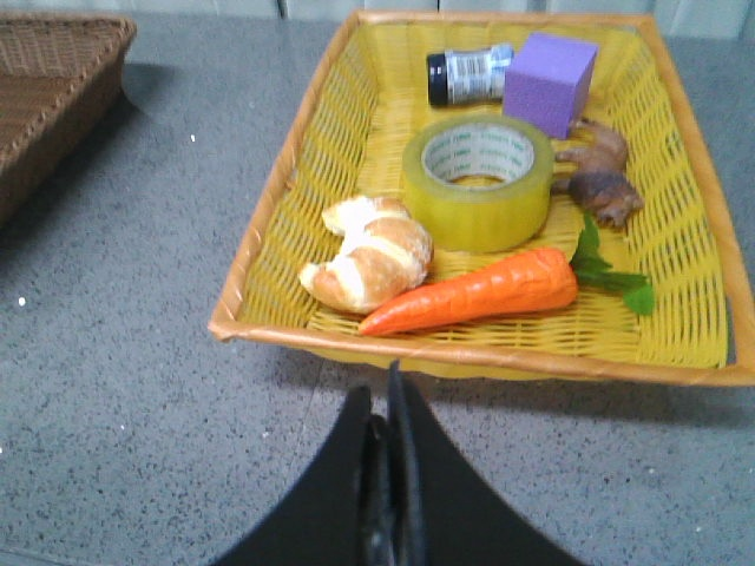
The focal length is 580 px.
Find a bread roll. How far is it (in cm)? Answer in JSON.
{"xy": [383, 256], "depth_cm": 36.6}
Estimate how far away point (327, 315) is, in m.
0.386
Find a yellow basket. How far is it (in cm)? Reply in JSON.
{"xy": [366, 105], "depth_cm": 54.7}
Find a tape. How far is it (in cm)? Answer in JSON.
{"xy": [488, 217], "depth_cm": 39.6}
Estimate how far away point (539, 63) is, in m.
0.485
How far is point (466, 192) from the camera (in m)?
0.397
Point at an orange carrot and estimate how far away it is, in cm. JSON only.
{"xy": [536, 280], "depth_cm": 35.7}
